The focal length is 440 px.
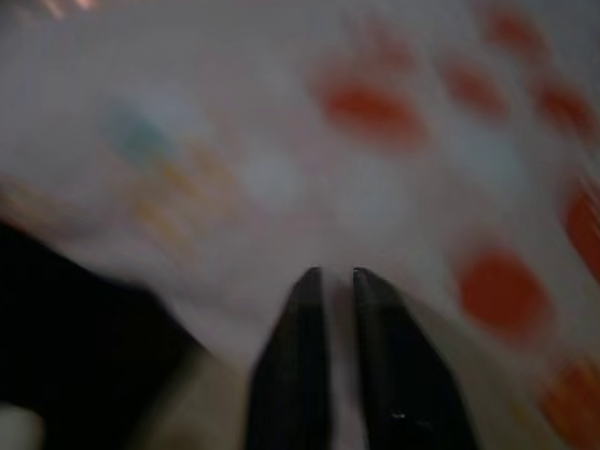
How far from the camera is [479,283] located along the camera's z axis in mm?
114

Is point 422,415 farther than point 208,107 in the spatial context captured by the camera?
No

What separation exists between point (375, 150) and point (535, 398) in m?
0.077

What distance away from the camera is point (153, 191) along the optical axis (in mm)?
135

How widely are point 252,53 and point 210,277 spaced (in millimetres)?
76

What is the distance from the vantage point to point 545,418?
103mm

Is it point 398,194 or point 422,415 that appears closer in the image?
point 422,415

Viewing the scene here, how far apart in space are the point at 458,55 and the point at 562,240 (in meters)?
0.069

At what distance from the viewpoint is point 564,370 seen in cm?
10.6

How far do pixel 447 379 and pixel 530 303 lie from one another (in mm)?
51

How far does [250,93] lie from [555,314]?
108 mm

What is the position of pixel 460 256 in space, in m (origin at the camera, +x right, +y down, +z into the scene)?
(0.043, 0.009, 0.117)

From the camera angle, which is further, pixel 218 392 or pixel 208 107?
pixel 208 107

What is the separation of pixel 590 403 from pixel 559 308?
0.075 ft

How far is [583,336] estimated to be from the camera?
109 millimetres

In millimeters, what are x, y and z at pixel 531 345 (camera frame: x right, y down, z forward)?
(58, 30, 109)

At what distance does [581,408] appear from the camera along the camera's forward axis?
0.103 meters

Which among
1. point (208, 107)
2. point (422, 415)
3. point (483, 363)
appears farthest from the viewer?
point (208, 107)

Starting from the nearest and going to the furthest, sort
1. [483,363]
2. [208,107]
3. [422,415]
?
[422,415], [483,363], [208,107]

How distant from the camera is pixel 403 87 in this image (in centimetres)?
13.9

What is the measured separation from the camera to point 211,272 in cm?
12.4

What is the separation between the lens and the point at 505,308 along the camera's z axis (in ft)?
0.366

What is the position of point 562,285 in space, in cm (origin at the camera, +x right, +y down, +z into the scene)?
(7.0, 1.6, 11.4)
